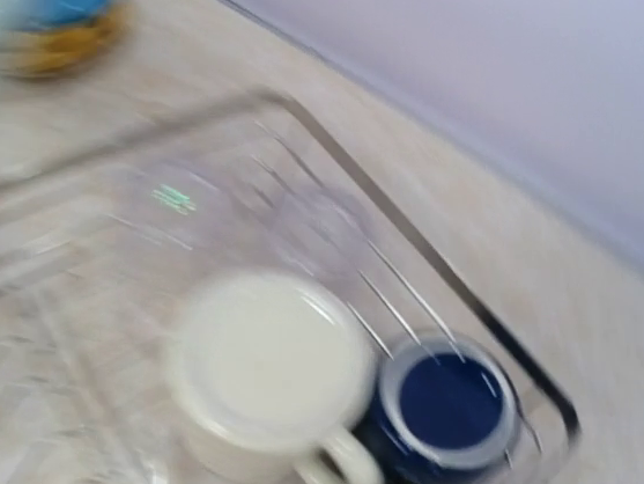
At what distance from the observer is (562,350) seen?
457 millimetres

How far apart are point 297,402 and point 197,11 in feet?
1.701

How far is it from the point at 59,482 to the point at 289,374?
0.171 metres

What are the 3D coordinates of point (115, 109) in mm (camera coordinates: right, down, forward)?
(-190, -122, 518)

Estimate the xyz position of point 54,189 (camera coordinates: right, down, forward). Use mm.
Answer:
(-216, -43, 451)

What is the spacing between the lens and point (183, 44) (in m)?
0.597

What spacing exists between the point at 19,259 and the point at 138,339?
0.113 meters

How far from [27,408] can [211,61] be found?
1.264ft

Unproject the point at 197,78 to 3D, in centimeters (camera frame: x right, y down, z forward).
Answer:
(-12.4, -16.3, 56.7)

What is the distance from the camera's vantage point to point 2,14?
18.25 inches

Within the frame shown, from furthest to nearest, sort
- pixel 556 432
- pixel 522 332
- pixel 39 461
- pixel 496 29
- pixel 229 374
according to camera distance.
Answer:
pixel 496 29, pixel 522 332, pixel 556 432, pixel 39 461, pixel 229 374

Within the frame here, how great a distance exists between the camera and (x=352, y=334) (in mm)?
300

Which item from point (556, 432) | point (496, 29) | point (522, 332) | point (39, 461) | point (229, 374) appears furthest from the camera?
point (496, 29)

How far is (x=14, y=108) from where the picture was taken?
0.496 meters

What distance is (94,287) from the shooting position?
407 millimetres

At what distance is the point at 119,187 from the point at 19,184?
3.30 inches

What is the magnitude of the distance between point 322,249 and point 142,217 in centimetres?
14.4

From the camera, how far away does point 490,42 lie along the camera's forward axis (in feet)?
1.749

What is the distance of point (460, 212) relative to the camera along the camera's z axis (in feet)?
1.729

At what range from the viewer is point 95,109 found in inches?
20.24

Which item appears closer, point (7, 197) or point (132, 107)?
point (7, 197)

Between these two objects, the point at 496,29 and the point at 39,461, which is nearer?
the point at 39,461

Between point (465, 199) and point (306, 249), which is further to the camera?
point (465, 199)
